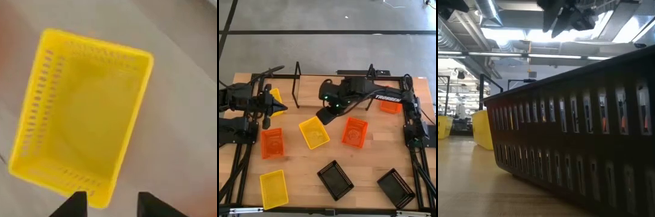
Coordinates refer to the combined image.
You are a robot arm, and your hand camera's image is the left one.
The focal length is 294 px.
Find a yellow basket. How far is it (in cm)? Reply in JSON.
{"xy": [82, 121], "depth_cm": 33.6}
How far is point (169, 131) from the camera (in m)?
0.313
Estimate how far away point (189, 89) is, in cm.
30.2
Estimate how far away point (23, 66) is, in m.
0.356
